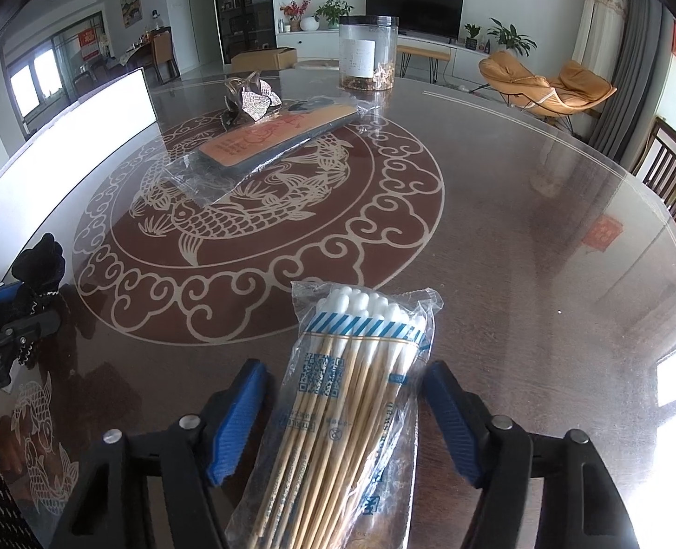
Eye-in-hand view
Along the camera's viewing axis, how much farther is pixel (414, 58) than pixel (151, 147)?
Estimated 1650 mm.
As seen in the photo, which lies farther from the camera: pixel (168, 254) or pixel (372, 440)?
It's pixel (168, 254).
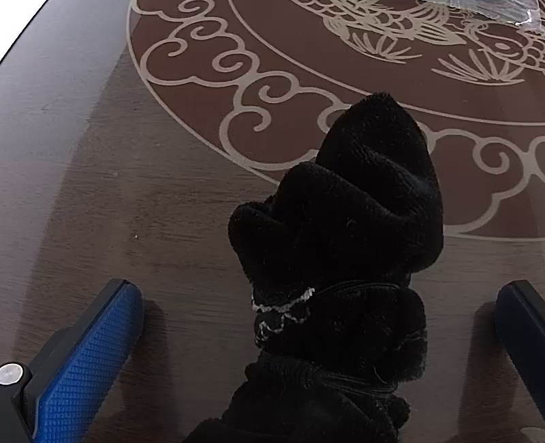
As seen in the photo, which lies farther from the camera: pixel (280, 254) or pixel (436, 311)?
It's pixel (436, 311).
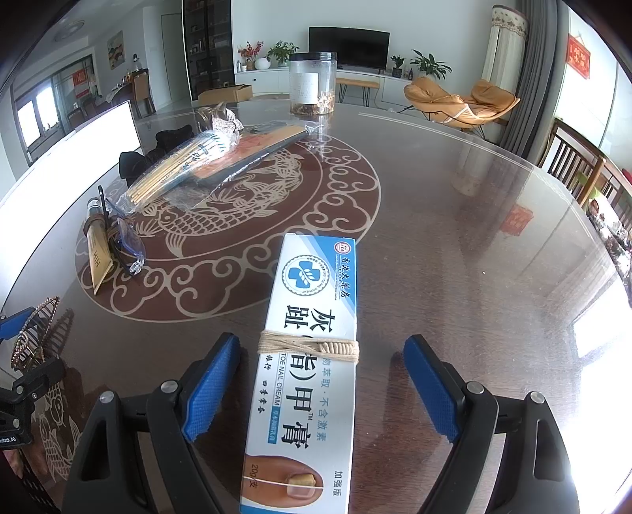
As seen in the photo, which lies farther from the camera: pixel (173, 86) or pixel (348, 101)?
It's pixel (173, 86).
